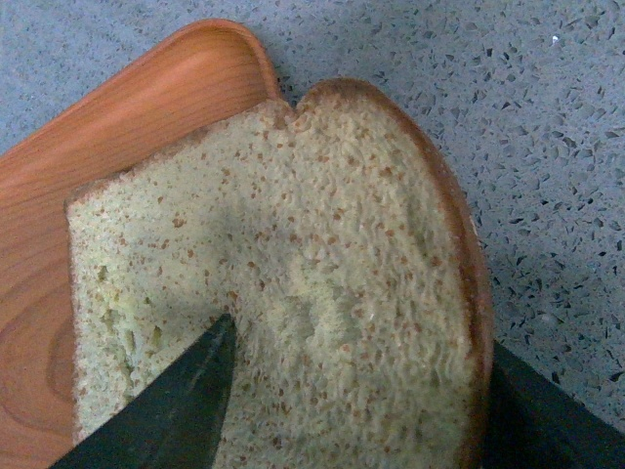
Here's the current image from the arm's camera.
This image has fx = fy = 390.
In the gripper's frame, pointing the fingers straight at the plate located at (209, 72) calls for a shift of 0.05m to the left and 0.05m up.
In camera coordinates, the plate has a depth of 0.15m.
